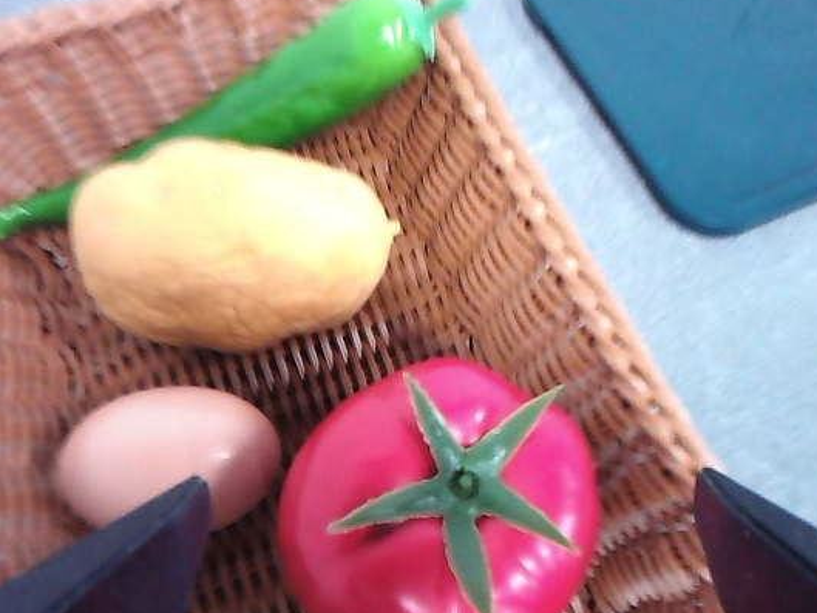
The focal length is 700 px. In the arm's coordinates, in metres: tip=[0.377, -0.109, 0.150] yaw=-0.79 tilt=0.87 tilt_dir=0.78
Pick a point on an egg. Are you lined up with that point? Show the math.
Egg: pixel (167, 453)
Spot straight below the gripper: (460, 540)
Gap right in the picture ≈ -0.081 m
Gap up in the picture ≈ 0.030 m
Picture right, in the arm's axes = (cos(yaw), sin(yaw)) = (cos(-0.79), sin(-0.79)) = (0.704, -0.710)
Picture up, in the arm's axes = (-sin(yaw), cos(yaw)) = (0.710, 0.704)
Move = gap right × picture right + gap up × picture up = -0.081 × (0.704, -0.710) + 0.030 × (0.710, 0.704) = (-0.036, 0.079) m
New position = tip + move = (0.377, -0.109) + (-0.036, 0.079) = (0.341, -0.030) m
Distance to move = √((-0.036)² + 0.079²) = 0.087 m
Lined up (within 0.02 m)? 0.087 ≥ 0.02, so no
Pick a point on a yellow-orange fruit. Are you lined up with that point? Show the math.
Yellow-orange fruit: pixel (229, 247)
Spot straight below the gripper: (460, 540)
Gap right in the picture ≈ -0.065 m
Gap up in the picture ≈ 0.083 m
Picture right, in the arm's axes = (cos(yaw), sin(yaw)) = (cos(-0.79), sin(-0.79)) = (0.704, -0.710)
Picture up, in the arm's axes = (-sin(yaw), cos(yaw)) = (0.710, 0.704)
Move = gap right × picture right + gap up × picture up = -0.065 × (0.704, -0.710) + 0.083 × (0.710, 0.704) = (0.013, 0.105) m
New position = tip + move = (0.377, -0.109) + (0.013, 0.105) = (0.390, -0.004) m
Distance to move = √(0.013² + 0.105²) = 0.106 m
Lined up (within 0.02 m)? 0.106 ≥ 0.02, so no
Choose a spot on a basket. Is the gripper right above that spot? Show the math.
Basket: pixel (567, 261)
Spot straight below the gripper: (460, 540)
Gap right in the picture ≈ 0.033 m
Gap up in the picture ≈ 0.083 m
Picture right, in the arm's axes = (cos(yaw), sin(yaw)) = (cos(-0.79), sin(-0.79)) = (0.704, -0.710)
Picture up, in the arm's axes = (-sin(yaw), cos(yaw)) = (0.710, 0.704)
Move = gap right × picture right + gap up × picture up = 0.033 × (0.704, -0.710) + 0.083 × (0.710, 0.704) = (0.082, 0.035) m
New position = tip + move = (0.377, -0.109) + (0.082, 0.035) = (0.459, -0.074) m
Distance to move = √(0.082² + 0.035²) = 0.089 m
Lined up (within 0.02 m)? 0.089 ≥ 0.02, so no
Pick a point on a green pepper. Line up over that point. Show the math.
Green pepper: pixel (291, 82)
Spot straight below the gripper: (460, 540)
Gap right in the picture ≈ -0.057 m
Gap up in the picture ≈ 0.156 m
Picture right, in the arm's axes = (cos(yaw), sin(yaw)) = (cos(-0.79), sin(-0.79)) = (0.704, -0.710)
Picture up, in the arm's axes = (-sin(yaw), cos(yaw)) = (0.710, 0.704)
Move = gap right × picture right + gap up × picture up = -0.057 × (0.704, -0.710) + 0.156 × (0.710, 0.704) = (0.071, 0.150) m
New position = tip + move = (0.377, -0.109) + (0.071, 0.150) = (0.448, 0.041) m
Distance to move = √(0.071² + 0.150²) = 0.166 m
Lined up already (within 0.02 m)? 0.166 ≥ 0.02, so no
